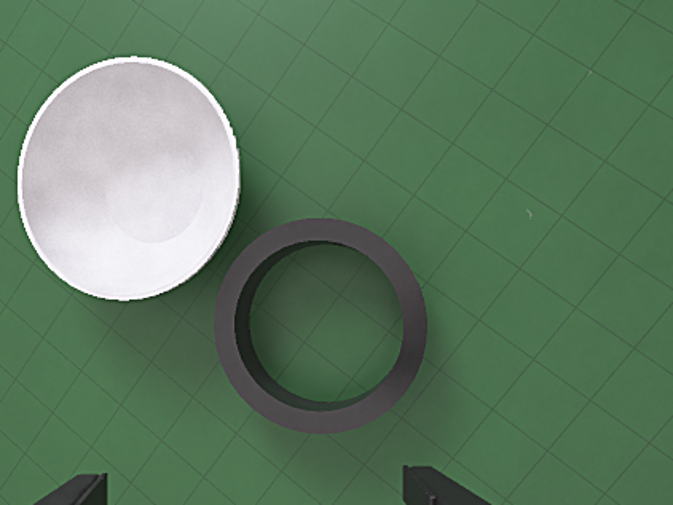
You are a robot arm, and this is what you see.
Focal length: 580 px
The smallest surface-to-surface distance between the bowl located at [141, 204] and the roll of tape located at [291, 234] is 9mm.
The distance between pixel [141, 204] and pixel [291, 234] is 88mm.
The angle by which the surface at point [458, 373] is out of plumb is 90 deg.
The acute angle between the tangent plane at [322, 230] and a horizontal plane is 0 deg.
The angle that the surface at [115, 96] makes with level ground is 49 deg.
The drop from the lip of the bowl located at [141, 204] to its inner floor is 31mm.
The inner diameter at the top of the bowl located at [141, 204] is 107mm.
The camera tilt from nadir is 9 deg.
